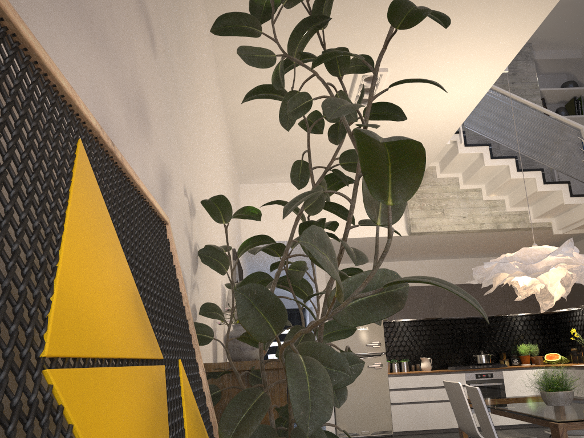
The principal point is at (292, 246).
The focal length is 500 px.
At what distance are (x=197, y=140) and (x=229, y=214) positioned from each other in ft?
1.74

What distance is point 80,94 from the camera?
3.37 ft

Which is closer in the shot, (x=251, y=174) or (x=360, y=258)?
(x=360, y=258)

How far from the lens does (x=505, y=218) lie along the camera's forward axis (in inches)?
265

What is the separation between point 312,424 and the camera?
102 centimetres

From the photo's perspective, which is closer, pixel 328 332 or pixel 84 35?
pixel 84 35

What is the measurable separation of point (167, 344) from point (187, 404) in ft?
0.46

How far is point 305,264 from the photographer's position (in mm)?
1957

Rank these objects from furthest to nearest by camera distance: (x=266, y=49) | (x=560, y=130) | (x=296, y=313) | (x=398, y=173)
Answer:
(x=296, y=313), (x=560, y=130), (x=266, y=49), (x=398, y=173)

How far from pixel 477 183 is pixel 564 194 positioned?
3.69 ft

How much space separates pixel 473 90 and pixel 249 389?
14.2 feet

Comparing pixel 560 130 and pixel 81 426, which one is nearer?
pixel 81 426

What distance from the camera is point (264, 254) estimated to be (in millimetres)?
7554

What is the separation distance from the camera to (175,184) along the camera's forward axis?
2044 millimetres

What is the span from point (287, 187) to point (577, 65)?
4.84 m

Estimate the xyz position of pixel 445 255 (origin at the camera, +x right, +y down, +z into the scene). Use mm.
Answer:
(2543, 149, 8388)

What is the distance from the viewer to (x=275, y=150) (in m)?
5.87

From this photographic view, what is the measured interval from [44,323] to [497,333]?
29.1ft

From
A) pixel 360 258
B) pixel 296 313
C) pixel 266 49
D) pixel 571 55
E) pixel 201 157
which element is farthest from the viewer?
pixel 296 313

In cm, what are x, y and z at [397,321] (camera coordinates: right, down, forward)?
(176, 125, 843)

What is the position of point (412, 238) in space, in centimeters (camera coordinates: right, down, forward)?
(167, -12, 699)

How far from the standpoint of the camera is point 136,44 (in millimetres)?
1506

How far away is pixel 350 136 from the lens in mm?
1523
